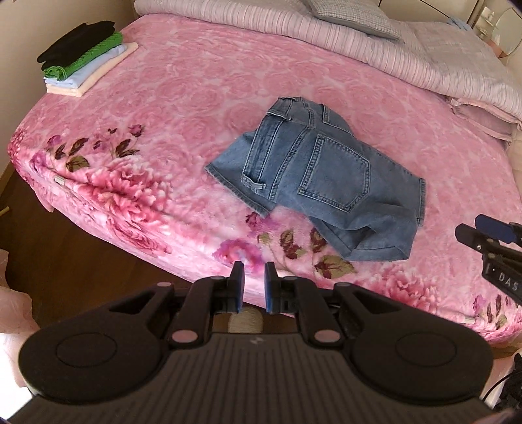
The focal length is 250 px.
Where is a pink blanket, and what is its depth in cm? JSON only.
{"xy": [118, 158], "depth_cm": 49.9}
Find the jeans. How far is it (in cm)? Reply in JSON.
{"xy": [303, 161], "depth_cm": 42.9}
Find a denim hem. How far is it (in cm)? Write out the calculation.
Location: (209, 168)
Opposite edges: (205, 166), (268, 214)
Apparent span = √((268 − 205)² + (214 − 166)²) = 79 px
Real span ≈ 16.6 cm
Depth = focal length × real span ÷ apparent span = 250 × 16.6 ÷ 79 = 52.5 cm
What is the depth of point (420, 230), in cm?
51.5
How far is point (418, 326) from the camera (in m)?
0.059
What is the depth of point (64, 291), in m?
0.817
